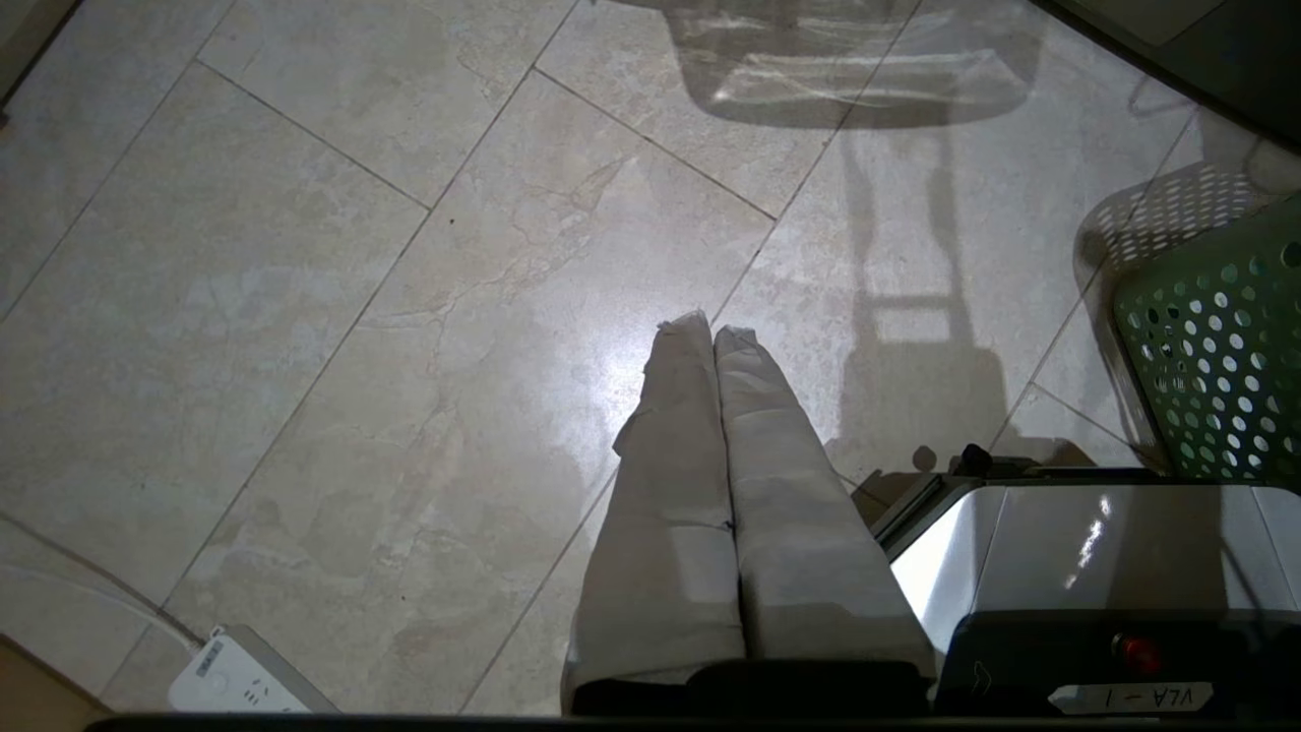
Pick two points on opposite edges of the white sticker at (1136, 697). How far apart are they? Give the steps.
True size: about 12.1 cm
Edge pixels: (1048, 700), (1211, 696)
Size in pixels = sqrt((1211 - 1048)^2 + (700 - 696)^2) = 163 px
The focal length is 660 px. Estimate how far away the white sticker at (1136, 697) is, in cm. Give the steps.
Distance from the camera = focal length * true size / size in pixels = 660 * 12.1 / 163 = 49.0 cm
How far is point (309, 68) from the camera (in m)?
0.770
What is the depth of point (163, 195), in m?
0.761
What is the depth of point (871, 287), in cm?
75.4
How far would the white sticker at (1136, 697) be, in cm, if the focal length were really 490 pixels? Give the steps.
Distance from the camera = focal length * true size / size in pixels = 490 * 12.1 / 163 = 36.4 cm
